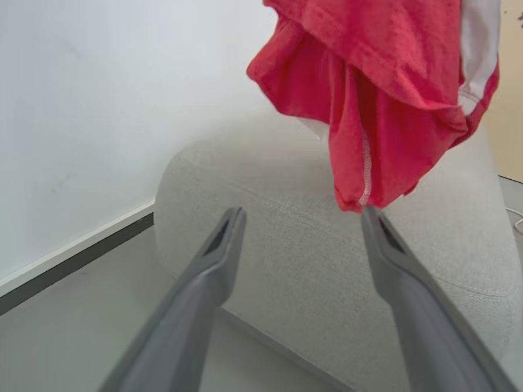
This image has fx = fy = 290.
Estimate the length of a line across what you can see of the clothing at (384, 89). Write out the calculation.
Physical span ~ 19.5 cm
Edge pixels: (262, 89), (494, 89)
Span in pixels = 494 - 262 = 232 px
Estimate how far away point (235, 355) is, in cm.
51.4
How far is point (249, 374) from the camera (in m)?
0.49
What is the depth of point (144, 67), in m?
0.57
